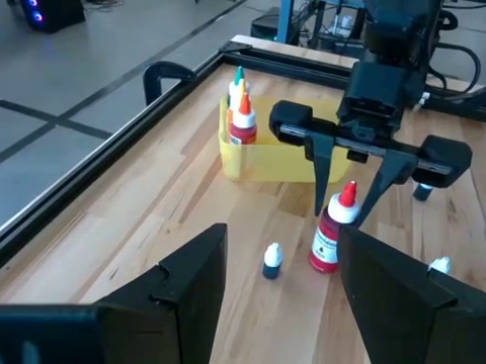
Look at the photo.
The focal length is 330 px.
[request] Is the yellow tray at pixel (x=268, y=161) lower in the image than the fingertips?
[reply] No.
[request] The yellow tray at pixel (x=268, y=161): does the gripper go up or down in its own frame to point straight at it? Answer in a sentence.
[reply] In the gripper's own frame, the vertical direction toward the yellow tray at pixel (x=268, y=161) is down.
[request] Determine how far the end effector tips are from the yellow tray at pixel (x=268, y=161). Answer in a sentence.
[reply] The distance from the fingertips to the yellow tray is 329 mm.
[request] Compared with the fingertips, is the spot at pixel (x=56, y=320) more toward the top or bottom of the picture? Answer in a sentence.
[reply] The spot at pixel (x=56, y=320) is closer to the bottom edge than the fingertips.
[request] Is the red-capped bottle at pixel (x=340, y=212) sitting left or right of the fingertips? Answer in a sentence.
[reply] To bring the tool in line with the red-capped bottle at pixel (x=340, y=212), nudge it right.
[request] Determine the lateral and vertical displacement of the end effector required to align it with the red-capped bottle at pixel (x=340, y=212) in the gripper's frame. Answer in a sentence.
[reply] To center the red-capped bottle at pixel (x=340, y=212) on the tool axis, the gripper moves 66 mm to the right and 73 mm down.
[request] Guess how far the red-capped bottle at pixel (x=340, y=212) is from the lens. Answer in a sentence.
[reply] Along the camera's viewing axis, the red-capped bottle at pixel (x=340, y=212) is 305 mm out.
